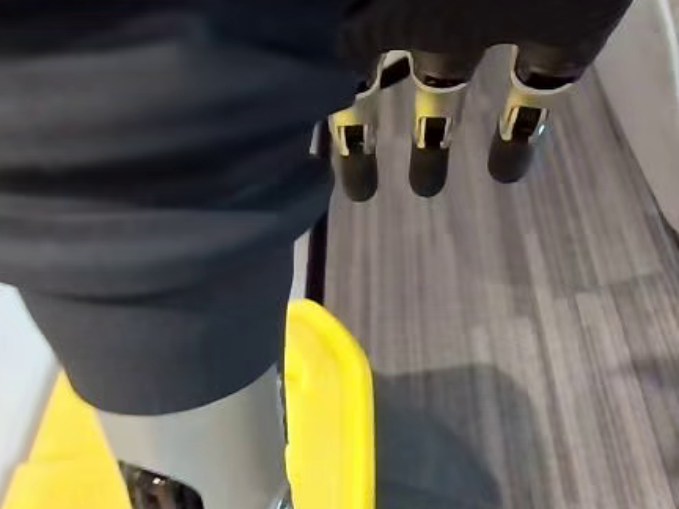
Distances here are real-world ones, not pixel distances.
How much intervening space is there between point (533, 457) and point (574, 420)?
0.07 m

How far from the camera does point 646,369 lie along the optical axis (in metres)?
0.53

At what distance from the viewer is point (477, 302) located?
27.40 inches

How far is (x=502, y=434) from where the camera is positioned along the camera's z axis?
58.1 cm

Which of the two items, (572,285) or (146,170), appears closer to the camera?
(146,170)

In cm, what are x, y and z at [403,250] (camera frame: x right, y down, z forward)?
(11.4, -0.8, 82.4)

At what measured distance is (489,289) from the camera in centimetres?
69.5

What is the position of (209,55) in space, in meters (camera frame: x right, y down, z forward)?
(-0.012, -0.018, 0.045)

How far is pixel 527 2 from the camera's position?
0.222 ft

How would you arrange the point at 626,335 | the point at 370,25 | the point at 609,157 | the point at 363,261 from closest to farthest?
the point at 370,25 < the point at 626,335 < the point at 609,157 < the point at 363,261

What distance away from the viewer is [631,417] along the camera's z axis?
1.682ft

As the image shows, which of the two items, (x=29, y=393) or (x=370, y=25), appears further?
(x=29, y=393)

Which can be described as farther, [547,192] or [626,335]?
[547,192]

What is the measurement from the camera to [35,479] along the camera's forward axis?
344 mm

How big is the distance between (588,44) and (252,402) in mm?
80

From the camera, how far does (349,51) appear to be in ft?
0.21

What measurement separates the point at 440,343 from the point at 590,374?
0.680 ft

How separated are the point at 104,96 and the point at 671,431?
0.62 meters

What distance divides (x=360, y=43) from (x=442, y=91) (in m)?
0.07

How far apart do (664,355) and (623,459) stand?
0.425 feet

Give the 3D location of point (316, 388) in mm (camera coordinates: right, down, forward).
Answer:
(-12, 76, 265)

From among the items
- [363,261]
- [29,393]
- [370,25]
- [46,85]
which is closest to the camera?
[46,85]

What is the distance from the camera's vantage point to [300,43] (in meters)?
0.05
